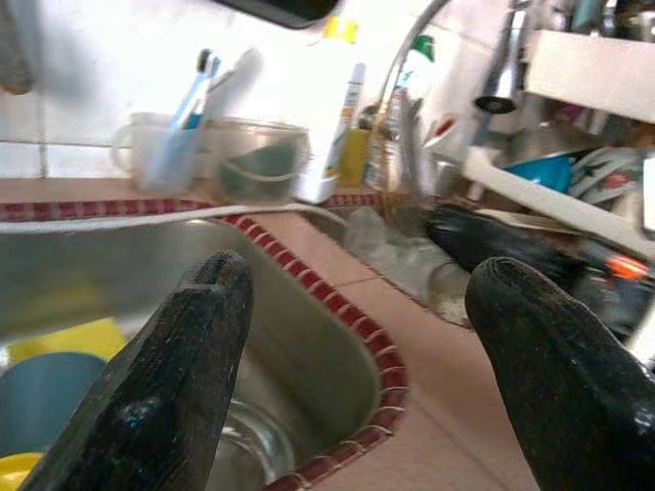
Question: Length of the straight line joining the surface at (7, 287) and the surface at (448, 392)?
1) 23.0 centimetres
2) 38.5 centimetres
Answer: 2

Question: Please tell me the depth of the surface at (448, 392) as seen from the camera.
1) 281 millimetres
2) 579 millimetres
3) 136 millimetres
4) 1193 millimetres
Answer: 1

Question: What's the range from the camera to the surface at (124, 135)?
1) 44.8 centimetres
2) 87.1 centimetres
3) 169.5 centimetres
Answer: 1

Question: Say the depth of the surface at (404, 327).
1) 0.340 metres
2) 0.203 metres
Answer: 1

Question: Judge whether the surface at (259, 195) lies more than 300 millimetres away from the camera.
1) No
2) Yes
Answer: 2

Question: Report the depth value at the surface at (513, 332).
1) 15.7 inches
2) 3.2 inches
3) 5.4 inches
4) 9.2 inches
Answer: 2

